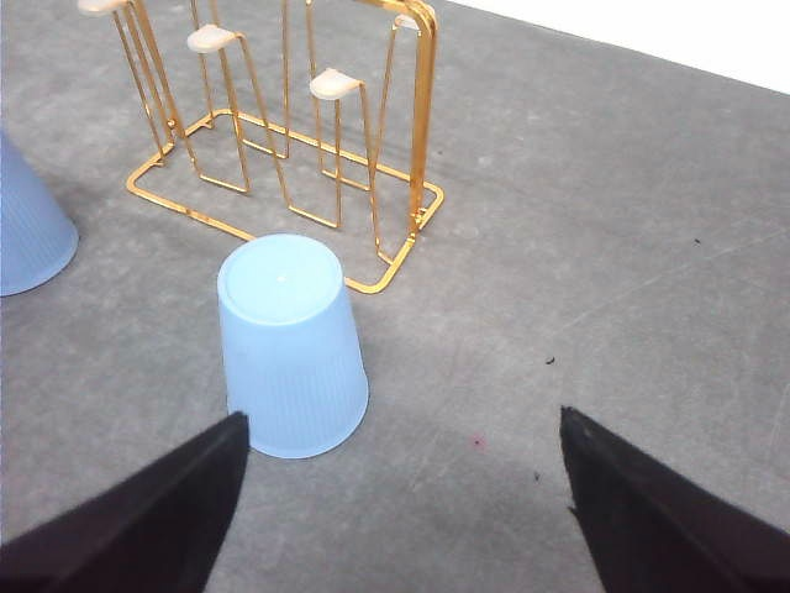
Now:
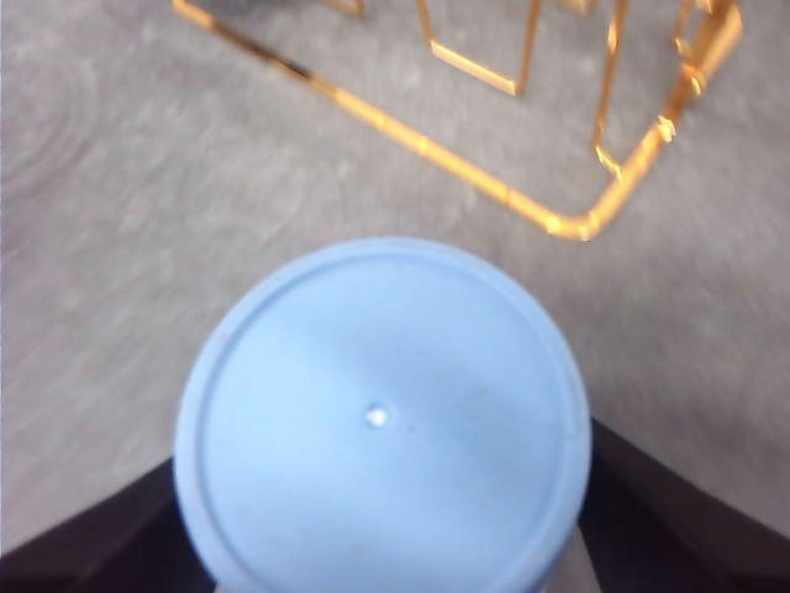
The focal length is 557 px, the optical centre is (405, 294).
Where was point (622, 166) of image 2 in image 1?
[392, 260]
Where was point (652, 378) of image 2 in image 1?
[413, 352]
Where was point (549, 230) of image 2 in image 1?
[360, 289]
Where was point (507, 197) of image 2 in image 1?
hidden
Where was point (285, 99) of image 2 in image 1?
[205, 236]
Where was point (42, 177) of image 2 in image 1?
[42, 284]
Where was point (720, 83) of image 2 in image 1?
[435, 222]
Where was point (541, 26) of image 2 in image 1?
[347, 198]
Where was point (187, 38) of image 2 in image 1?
[138, 206]
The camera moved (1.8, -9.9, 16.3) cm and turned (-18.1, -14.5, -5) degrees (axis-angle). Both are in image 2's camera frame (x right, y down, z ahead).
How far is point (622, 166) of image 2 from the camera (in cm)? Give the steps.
Match in image 1: (392, 260)
Lens distortion: small
With the camera's turn undone = (392, 260) rotated by (18.1, 14.5, 5) degrees = (553, 74)
Parallax in y = 74 - 166 = -92 px
Pixels from centre = 74 - 294 = -220 px
Depth = (focal length * move down - pixels from centre * move ahead) / parallax = (557 * (-9.9) - (-220) * 16.3) / (-92) = (-5514.3 - (-3586)) / (-92) = -1928.3 / (-92) = 21.0 cm
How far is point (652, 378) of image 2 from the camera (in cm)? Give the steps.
Match in image 1: (413, 352)
Lens distortion: small
With the camera's turn undone = (413, 352) rotated by (18.1, 14.5, 5) degrees = (563, 179)
Parallax in y = 179 - 378 = -199 px
Pixels from centre = 179 - 294 = -115 px
Depth = (focal length * move down - pixels from centre * move ahead) / parallax = (557 * (-9.9) - (-115) * 16.3) / (-199) = (-5514.3 - (-1874.5)) / (-199) = -3639.8 / (-199) = 18.3 cm
